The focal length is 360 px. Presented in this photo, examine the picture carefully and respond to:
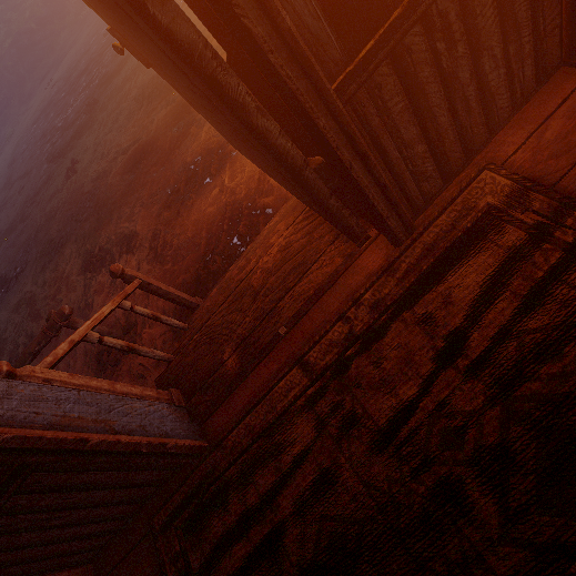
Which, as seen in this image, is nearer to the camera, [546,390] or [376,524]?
[546,390]

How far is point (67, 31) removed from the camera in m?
18.2

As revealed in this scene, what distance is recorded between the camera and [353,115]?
49.3 inches

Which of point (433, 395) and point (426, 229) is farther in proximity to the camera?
point (426, 229)

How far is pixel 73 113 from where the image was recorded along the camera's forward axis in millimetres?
11274

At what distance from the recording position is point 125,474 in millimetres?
1835

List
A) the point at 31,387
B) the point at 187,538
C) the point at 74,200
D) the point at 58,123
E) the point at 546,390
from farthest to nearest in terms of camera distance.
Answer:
the point at 58,123 → the point at 74,200 → the point at 187,538 → the point at 31,387 → the point at 546,390

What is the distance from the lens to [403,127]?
1399mm

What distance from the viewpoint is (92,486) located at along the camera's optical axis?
69.0 inches

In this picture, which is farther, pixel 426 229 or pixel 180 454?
pixel 180 454

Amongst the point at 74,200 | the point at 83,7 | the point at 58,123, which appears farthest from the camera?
the point at 83,7

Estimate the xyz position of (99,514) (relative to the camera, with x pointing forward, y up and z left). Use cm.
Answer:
(193, -123, 103)

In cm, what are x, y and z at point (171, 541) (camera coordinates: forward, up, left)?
(192, -135, 63)

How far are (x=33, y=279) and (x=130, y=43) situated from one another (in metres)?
7.32

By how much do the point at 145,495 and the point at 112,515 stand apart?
19 cm

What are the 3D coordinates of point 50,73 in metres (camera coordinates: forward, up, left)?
(17.64, 10.97, 12.17)

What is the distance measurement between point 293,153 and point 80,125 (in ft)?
38.2

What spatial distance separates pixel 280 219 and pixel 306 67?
6.79 feet

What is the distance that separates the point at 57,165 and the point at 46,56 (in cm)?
1396

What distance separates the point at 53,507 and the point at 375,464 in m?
1.53

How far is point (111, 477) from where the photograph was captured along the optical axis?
5.87 feet

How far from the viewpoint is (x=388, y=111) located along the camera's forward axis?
4.32 ft

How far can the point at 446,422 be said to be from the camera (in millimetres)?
1396
